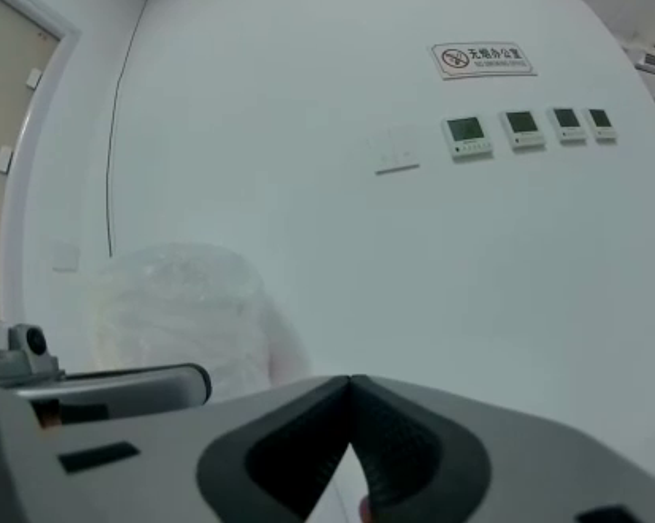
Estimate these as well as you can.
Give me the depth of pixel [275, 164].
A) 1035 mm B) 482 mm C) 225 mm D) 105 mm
B)
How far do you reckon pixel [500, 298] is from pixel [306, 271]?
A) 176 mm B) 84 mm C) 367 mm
C)
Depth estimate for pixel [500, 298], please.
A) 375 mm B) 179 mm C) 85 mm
A)
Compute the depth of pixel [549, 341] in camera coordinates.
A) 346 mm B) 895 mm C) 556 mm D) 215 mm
A)
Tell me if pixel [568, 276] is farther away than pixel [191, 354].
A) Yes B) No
A)
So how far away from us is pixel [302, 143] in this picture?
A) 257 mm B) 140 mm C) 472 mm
C)
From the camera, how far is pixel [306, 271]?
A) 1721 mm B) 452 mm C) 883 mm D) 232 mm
B)
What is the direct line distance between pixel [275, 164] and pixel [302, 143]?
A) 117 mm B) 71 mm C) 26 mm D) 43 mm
B)
